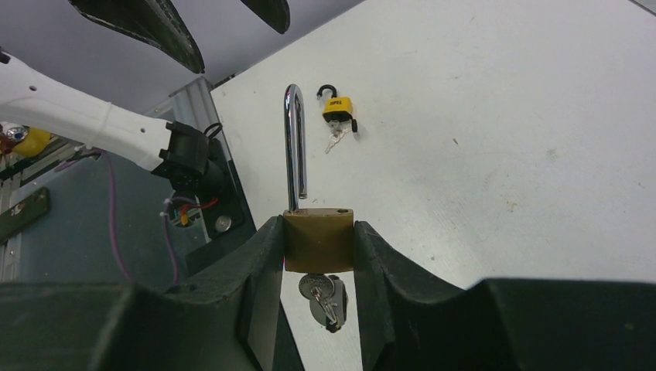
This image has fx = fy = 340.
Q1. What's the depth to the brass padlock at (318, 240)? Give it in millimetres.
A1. about 140 millimetres

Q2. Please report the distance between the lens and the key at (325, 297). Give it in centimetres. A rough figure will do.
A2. about 15 centimetres

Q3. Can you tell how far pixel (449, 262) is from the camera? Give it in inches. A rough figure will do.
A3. about 18 inches

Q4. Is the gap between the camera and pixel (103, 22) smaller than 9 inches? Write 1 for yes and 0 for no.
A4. 1

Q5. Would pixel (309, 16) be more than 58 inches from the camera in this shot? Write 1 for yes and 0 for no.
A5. 0

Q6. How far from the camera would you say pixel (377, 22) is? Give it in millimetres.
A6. about 671 millimetres

